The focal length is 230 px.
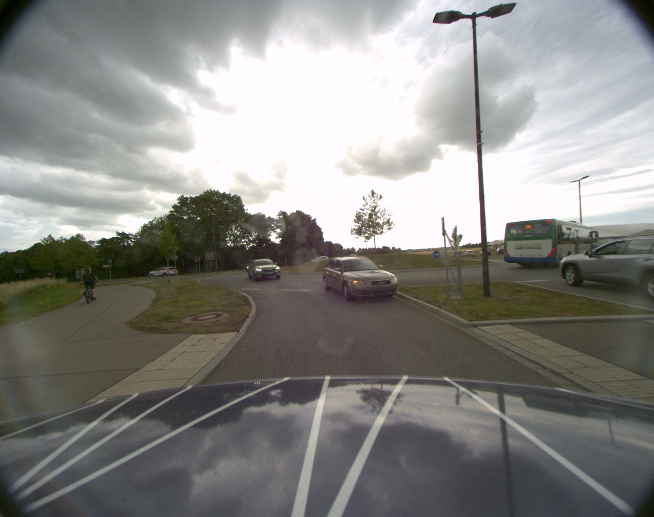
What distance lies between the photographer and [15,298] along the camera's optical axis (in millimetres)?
18400

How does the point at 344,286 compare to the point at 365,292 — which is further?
the point at 344,286

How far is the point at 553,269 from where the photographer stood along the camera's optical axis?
45.9ft

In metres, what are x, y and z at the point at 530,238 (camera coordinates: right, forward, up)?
(12.04, 13.69, 1.37)

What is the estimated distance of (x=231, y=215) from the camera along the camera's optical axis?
48526 millimetres

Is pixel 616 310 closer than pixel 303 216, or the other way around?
pixel 616 310

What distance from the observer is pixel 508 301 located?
6708mm

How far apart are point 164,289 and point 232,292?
7.34 metres

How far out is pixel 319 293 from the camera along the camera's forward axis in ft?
33.7

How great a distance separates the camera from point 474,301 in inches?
264

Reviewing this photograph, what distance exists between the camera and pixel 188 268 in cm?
4766

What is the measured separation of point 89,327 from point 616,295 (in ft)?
49.9

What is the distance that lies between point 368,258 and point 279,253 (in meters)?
30.3

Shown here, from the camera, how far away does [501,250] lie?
14898 mm

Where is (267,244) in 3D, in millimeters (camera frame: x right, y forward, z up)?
(-14018, 52690, 3724)

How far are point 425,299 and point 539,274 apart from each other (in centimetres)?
958

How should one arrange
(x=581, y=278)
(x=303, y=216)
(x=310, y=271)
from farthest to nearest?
(x=303, y=216) > (x=310, y=271) > (x=581, y=278)

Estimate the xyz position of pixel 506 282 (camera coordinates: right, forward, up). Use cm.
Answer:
(793, 1020, -94)

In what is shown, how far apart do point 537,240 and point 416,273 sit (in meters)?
6.94

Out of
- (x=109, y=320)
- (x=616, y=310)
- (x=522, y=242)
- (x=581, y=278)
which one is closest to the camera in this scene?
(x=616, y=310)

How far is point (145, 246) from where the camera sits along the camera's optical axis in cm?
5249

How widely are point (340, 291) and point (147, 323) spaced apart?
595cm

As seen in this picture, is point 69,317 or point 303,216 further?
point 303,216
